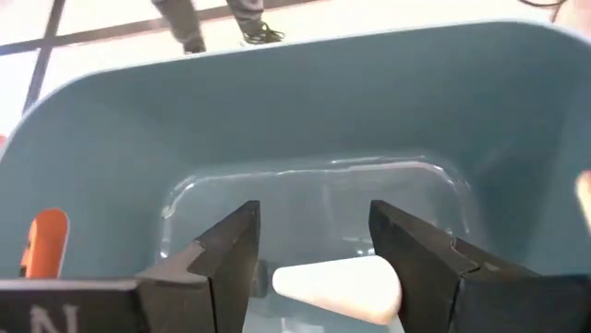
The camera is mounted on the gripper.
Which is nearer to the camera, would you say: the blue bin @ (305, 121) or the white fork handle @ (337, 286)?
The white fork handle

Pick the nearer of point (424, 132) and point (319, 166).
Point (424, 132)

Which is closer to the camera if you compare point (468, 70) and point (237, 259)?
Point (237, 259)

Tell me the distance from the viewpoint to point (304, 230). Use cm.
Roughly 22.7 cm

